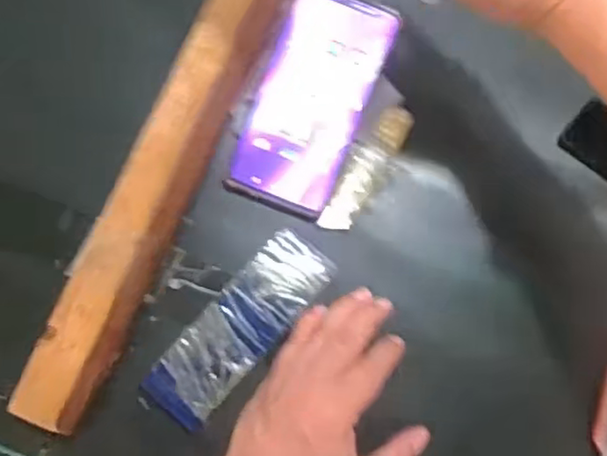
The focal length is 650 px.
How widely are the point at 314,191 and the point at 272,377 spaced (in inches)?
5.09

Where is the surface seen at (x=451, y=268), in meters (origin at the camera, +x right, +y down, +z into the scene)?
(0.108, 0.029, 0.473)

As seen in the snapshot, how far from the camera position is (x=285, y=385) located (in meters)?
0.417

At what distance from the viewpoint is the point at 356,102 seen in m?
0.461

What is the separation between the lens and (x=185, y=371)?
0.428 meters

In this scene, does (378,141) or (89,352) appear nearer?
(89,352)

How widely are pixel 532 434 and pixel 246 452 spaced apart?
20.2 cm

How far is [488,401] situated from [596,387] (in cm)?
7.4

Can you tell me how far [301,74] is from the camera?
460 mm

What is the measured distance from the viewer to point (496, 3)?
1.045ft

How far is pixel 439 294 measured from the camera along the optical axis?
47.3cm

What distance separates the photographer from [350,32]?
0.458m

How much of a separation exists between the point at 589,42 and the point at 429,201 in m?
0.182

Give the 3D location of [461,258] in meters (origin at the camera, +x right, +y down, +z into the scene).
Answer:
(0.115, 0.022, 0.473)

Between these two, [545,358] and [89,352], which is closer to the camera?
[89,352]

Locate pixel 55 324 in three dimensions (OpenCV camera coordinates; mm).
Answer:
(-153, 60, 409)

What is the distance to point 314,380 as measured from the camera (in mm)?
411

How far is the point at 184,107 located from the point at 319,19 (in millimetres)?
116

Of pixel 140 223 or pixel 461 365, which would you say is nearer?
pixel 140 223

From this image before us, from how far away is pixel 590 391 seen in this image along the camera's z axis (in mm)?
449

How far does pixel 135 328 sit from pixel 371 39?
259mm
